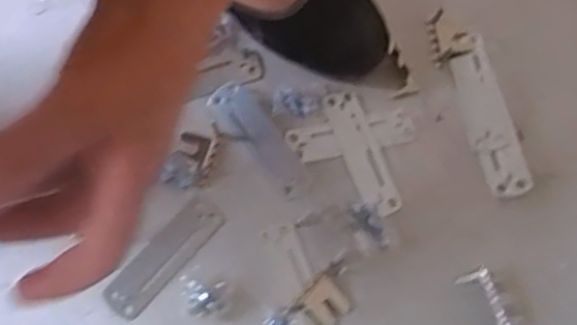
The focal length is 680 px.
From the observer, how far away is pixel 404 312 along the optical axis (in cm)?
47.0

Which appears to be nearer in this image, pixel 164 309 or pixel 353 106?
pixel 164 309

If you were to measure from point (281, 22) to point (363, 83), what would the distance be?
0.078 m

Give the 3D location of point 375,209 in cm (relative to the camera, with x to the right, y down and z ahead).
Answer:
(5.8, 3.2, 49.1)

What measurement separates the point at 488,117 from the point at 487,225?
0.269 ft

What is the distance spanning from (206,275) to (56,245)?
0.103 m

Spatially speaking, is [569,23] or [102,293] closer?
[102,293]

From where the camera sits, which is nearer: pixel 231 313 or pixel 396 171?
pixel 231 313

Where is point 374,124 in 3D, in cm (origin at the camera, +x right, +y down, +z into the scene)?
(6.2, -2.9, 52.2)

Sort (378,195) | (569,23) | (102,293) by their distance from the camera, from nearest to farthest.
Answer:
(102,293) < (378,195) < (569,23)

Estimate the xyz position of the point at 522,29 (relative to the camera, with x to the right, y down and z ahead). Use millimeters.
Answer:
(179, -105, 561)

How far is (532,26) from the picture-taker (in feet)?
1.848

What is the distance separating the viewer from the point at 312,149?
499 millimetres

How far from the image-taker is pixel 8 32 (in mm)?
497

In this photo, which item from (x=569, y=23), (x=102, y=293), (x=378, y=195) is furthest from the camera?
(x=569, y=23)

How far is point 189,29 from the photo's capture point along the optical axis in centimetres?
23.9

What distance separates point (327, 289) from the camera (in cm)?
46.4

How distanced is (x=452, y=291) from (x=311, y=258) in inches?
3.70

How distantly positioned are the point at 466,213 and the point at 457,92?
0.096 m

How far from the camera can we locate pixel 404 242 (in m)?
0.487

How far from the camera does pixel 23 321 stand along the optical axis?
1.394 ft

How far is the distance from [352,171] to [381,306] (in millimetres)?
94

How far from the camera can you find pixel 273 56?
0.511 metres
